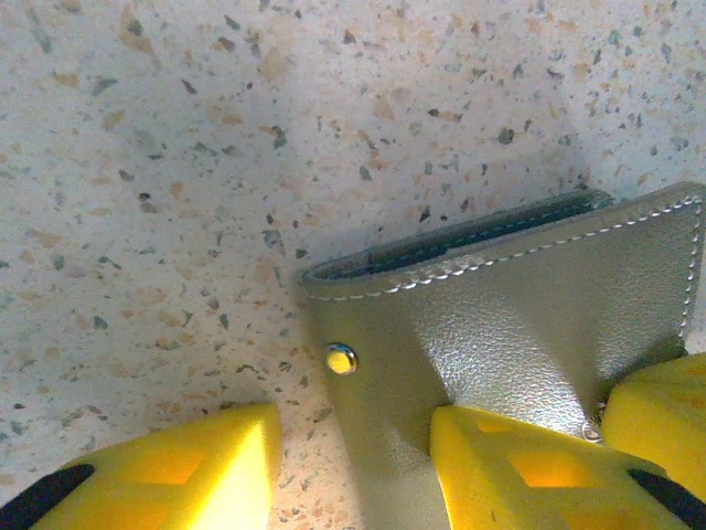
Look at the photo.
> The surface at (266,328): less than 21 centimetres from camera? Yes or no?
Yes
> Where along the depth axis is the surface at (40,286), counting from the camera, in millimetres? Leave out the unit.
70
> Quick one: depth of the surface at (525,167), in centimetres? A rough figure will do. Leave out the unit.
9
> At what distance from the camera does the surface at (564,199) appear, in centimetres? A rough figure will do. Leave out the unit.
9
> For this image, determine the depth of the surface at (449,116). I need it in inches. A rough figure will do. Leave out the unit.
3
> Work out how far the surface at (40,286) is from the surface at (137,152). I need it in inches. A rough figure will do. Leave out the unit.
1
